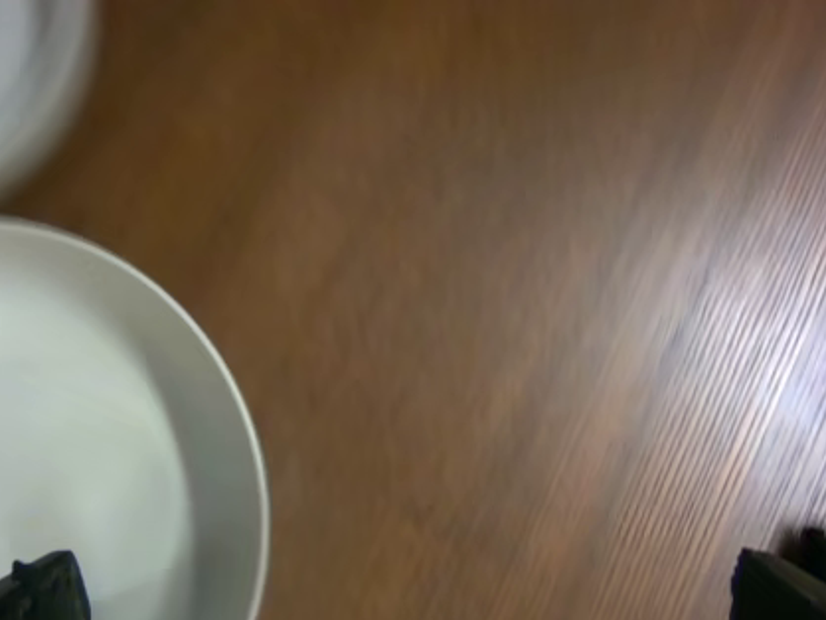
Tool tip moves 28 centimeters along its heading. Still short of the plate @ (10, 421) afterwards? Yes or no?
no
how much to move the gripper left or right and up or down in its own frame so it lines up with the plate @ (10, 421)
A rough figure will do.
0.15 meters left, then 0.06 meters down
